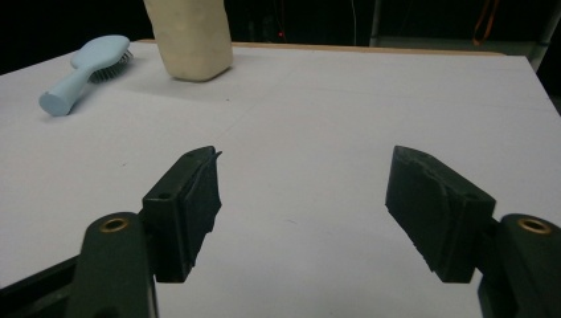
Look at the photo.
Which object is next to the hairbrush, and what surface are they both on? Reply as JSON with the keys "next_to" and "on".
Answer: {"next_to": "pale yellowish object", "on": "white tabletop"}
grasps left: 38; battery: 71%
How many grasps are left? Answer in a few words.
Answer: 38 grasps
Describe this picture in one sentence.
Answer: Two dark gripper fingers reach over a white tabletop, with a light blue hairbrush and a pale yellowish object near the far left side.
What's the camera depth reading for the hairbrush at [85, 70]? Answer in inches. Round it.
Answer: 15 in
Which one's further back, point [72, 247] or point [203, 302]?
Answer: Point [72, 247]
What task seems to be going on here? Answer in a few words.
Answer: Possibly getting ready to grasp something
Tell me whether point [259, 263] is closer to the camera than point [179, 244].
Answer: Nope
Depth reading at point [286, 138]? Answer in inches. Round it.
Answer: 10 in
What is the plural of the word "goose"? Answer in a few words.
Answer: Geese
